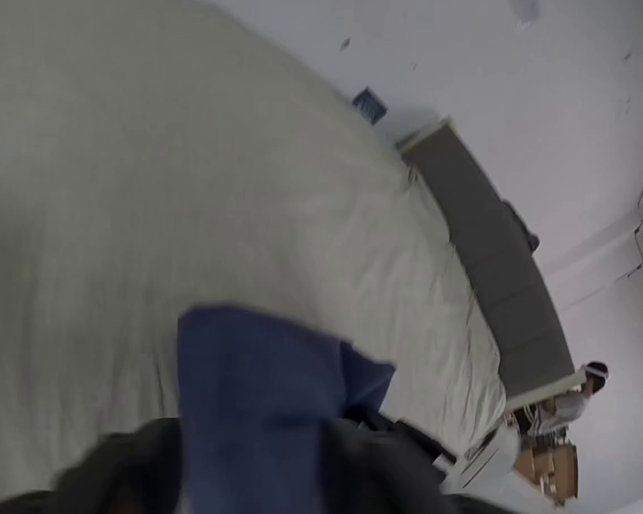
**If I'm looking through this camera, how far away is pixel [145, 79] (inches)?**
10.8 in.

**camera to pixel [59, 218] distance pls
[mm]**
147 mm.

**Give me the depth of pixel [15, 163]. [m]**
0.131 m.

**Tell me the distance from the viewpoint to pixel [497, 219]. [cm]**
110.8 cm.

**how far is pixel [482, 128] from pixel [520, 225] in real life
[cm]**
63.4 cm.

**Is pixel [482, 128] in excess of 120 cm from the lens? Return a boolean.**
True

